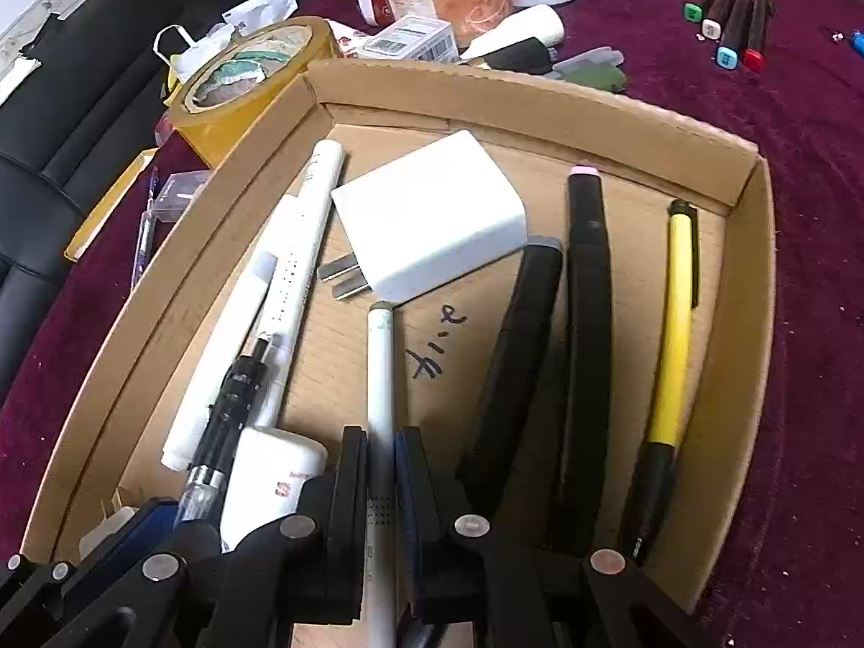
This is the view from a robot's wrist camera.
### Which way would a fan aimed from the yellow pen at (653, 475) at the white charger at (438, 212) push the air, left or right as seen by the camera?
left

### Would it be a mistake to describe the white charger as being to the right of the yellow pen at (653, 475) in this photo?
yes

